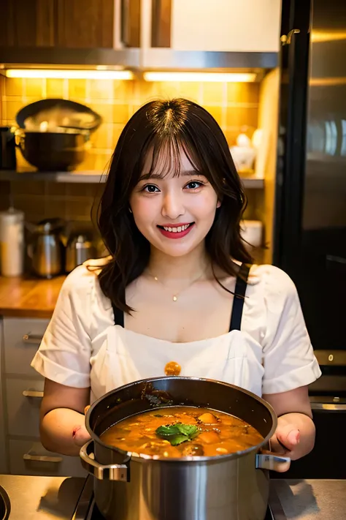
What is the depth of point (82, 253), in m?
2.418
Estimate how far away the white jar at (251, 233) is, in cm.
226.4
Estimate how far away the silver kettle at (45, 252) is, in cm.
240.8
